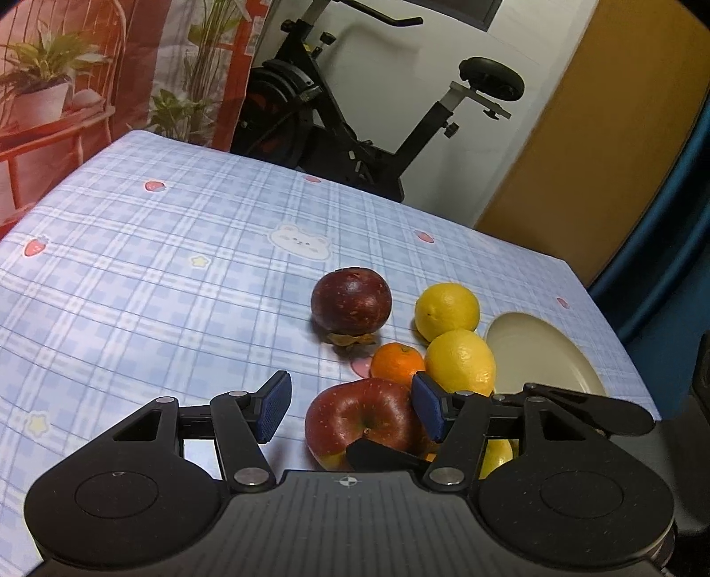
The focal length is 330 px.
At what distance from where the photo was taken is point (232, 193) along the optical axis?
0.352 metres

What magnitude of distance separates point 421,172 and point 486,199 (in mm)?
279

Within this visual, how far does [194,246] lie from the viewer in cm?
27.1

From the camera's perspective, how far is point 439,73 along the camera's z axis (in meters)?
0.999

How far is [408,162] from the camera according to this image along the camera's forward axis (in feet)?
3.226

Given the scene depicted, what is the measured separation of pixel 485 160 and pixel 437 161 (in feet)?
0.632

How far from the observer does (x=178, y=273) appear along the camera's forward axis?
0.242 m

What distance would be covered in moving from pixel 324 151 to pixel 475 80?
57.4 cm

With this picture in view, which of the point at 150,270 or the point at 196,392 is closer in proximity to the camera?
the point at 196,392

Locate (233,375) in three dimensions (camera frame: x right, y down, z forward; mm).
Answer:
(-75, 53, 201)

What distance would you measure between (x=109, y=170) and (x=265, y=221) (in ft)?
0.742

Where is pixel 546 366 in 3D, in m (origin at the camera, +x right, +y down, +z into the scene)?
(0.215, 0.078, 0.306)

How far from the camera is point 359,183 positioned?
3.552 ft

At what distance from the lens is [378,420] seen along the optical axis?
138mm

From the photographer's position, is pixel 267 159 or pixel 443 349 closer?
pixel 443 349

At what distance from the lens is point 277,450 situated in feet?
0.576

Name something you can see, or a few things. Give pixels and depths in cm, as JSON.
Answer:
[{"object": "red apple", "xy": [364, 422], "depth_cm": 14.0}]

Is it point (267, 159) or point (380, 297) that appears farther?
point (267, 159)
